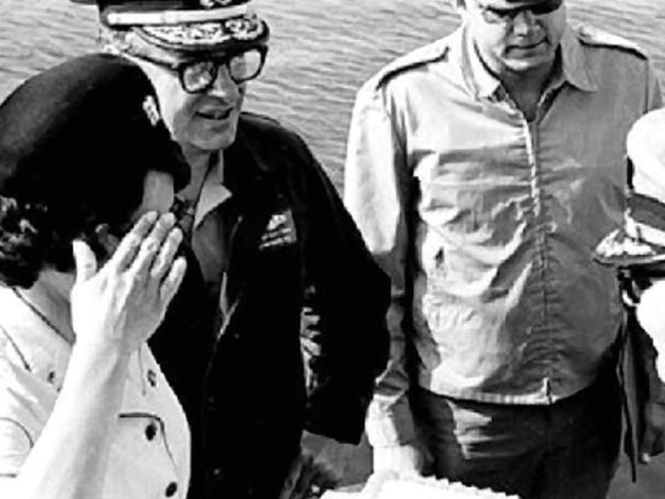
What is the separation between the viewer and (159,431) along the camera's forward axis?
3.01 m

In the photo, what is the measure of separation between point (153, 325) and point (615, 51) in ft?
7.12

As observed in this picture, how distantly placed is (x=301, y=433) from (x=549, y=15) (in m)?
1.40

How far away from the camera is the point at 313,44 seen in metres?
12.0

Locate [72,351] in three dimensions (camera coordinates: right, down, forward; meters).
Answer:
(-0.50, 0.20, 2.77)

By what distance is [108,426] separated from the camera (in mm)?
2533

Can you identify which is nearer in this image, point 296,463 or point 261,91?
point 296,463

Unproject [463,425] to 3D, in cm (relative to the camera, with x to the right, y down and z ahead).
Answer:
(41, 55, 440)

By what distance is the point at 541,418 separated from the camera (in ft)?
14.3

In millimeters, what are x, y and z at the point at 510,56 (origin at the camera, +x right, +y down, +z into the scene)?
(518, -560, 4123)

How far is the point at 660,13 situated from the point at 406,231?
8.95 meters

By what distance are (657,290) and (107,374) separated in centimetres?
100

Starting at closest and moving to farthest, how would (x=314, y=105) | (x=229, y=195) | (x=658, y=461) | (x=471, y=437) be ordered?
(x=229, y=195) → (x=471, y=437) → (x=658, y=461) → (x=314, y=105)

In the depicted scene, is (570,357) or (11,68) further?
(11,68)

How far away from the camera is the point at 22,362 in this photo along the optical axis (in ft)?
8.86

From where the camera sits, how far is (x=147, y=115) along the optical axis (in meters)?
2.78

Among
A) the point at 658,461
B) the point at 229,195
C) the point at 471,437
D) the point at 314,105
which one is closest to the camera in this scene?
the point at 229,195

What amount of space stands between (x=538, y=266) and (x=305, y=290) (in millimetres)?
725

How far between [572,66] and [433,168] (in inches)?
20.2

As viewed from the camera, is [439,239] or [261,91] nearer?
[439,239]

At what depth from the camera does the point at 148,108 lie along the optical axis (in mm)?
2799

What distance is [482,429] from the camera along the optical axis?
4385 mm

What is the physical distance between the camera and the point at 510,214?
13.8 feet
